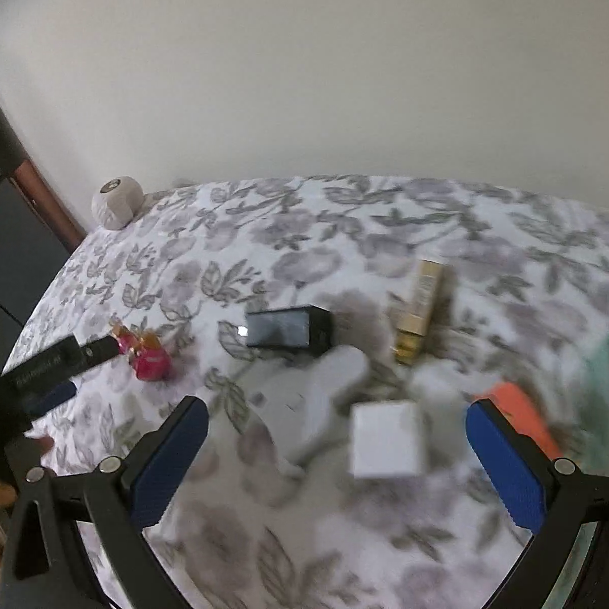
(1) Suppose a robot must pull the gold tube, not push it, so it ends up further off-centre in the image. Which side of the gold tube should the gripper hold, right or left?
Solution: Right.
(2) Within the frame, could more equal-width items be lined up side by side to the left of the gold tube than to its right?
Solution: Yes.
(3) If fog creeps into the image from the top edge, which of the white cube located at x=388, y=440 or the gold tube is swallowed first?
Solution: The gold tube.
